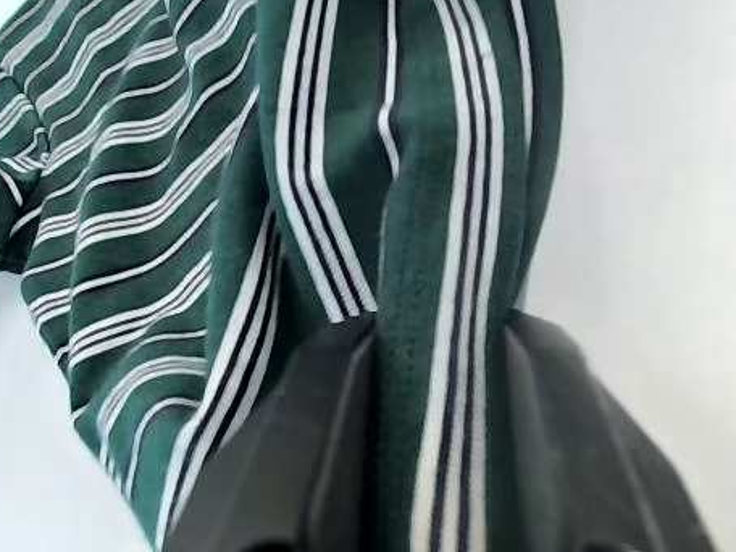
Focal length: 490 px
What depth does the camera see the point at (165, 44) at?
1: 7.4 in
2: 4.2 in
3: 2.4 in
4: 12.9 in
1
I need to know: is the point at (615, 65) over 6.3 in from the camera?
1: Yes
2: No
2
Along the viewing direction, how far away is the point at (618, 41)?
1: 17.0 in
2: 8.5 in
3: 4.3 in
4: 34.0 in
3
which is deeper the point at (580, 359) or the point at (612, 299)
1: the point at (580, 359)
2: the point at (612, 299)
2
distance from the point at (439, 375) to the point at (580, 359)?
0.9 in
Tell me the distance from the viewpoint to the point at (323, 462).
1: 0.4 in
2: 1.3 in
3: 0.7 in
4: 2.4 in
4
